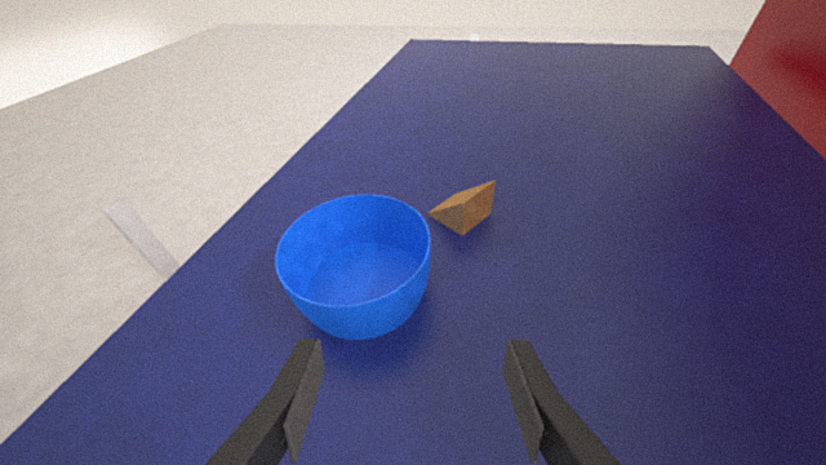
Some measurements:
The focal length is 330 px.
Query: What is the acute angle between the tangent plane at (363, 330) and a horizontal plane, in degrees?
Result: roughly 80 degrees
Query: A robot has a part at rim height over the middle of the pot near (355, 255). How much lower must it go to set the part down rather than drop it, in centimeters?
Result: roughly 6.0 centimeters
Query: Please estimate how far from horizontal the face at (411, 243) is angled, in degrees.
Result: roughly 79 degrees
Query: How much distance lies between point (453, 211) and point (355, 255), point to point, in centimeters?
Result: roughly 11.6 centimeters
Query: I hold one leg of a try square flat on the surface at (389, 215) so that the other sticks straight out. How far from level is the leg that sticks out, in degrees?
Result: roughly 4 degrees
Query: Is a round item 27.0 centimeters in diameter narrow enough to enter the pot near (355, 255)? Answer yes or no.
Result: no
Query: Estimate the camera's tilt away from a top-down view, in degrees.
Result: roughly 46 degrees
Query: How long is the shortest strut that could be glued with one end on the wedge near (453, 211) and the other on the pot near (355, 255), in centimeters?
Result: roughly 5.5 centimeters
